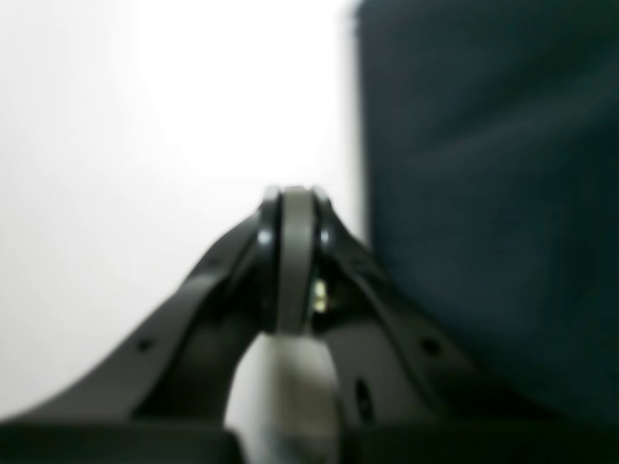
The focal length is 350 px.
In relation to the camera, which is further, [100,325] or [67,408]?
[100,325]

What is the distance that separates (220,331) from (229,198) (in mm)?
55

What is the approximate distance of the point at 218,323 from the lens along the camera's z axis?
0.077 m

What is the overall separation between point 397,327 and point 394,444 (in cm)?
3.1

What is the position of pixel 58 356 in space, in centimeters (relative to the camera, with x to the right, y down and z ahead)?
(-10.3, 5.1, 13.7)

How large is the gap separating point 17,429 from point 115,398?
14 millimetres

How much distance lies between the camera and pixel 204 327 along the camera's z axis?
70mm

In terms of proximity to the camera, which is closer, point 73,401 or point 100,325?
point 73,401

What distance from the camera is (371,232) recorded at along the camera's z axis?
4.80 inches

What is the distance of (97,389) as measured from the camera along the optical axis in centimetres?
5.2

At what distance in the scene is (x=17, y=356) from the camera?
0.455 ft

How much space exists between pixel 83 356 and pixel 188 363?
10.4 centimetres

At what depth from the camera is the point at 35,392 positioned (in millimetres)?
142

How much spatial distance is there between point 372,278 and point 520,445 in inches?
1.77

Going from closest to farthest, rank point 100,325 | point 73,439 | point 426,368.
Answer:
point 73,439 < point 426,368 < point 100,325

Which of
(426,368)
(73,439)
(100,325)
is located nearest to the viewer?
(73,439)

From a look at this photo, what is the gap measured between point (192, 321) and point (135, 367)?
13mm

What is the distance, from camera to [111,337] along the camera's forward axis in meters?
0.134

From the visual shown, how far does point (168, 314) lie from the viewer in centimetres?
6.9

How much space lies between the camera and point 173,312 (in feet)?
0.227

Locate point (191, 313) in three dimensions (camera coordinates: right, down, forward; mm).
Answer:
(-24, 16, 69)

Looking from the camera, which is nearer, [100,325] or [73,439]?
[73,439]

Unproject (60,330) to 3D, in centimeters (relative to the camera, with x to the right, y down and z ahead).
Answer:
(-10.1, 4.0, 13.5)
